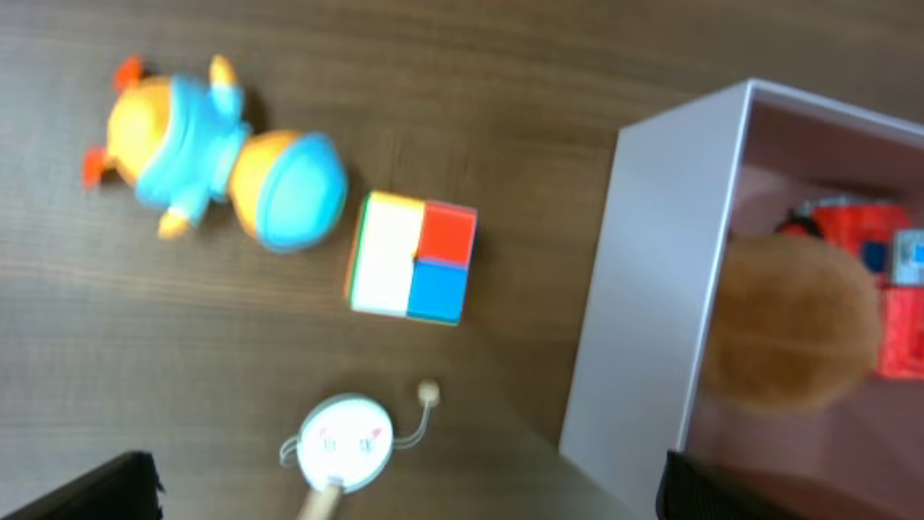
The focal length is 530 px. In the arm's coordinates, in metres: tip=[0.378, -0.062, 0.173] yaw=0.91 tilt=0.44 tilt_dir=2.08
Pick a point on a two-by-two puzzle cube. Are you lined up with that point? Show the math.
Two-by-two puzzle cube: at (415, 239)
Spot straight below the gripper: (346, 336)
Offset right in the image ≈ 0.028 m
Offset up in the image ≈ 0.049 m
Image right, in the arm's axes = (cos(yaw), sin(yaw)) = (cos(0.91), sin(0.91)) = (0.614, 0.790)
Image up, in the arm's axes = (-sin(yaw), cos(yaw)) = (-0.790, 0.614)
Move = offset right × image right + offset up × image up = 0.028 × (0.614, 0.790) + 0.049 × (-0.790, 0.614) = (-0.022, 0.052) m
Target = tip + move = (0.378, -0.062) + (-0.022, 0.052) = (0.356, -0.010) m
Length of the move = √((-0.022)² + 0.052²) = 0.056 m
Lined up (within 0.02 m)? 0.056 ≥ 0.02, so no
